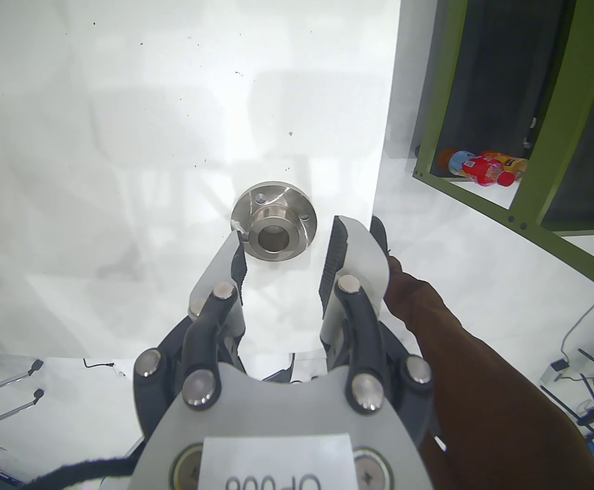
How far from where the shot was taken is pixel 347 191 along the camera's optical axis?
147mm

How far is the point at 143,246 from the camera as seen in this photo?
0.539 ft

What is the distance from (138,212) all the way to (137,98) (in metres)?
0.071

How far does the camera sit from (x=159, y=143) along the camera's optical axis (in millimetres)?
130

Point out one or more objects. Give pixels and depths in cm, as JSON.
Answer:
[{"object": "green-framed shelf", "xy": [431, 115], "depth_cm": 55.9}, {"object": "round metal flange", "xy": [274, 221], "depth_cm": 13.1}]

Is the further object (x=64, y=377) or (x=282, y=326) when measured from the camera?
(x=64, y=377)

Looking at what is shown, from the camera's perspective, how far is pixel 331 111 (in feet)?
0.405

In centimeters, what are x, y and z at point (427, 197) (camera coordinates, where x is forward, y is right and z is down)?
(79.3, 51.0, -14.5)

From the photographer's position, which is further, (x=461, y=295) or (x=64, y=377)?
(x=64, y=377)

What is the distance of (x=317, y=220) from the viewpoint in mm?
157

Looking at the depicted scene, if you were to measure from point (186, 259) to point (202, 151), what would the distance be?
0.083 m

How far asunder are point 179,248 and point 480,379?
1.736ft

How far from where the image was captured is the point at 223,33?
104 mm

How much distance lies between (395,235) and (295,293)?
0.789 metres

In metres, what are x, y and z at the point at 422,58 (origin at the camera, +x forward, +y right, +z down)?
(0.592, 0.387, -0.512)

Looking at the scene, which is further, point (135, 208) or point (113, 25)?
point (135, 208)

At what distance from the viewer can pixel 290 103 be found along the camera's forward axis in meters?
0.121

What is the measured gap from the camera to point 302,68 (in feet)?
0.371
